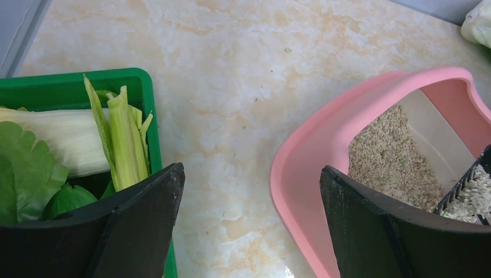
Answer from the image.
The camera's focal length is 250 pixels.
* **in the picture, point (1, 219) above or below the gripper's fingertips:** below
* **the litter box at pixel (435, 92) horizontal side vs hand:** right
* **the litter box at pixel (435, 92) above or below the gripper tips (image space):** above
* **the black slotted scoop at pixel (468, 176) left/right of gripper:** right
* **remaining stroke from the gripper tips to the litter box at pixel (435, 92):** 17.2 centimetres
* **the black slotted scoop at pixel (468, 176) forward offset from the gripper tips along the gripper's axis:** 3.5 centimetres
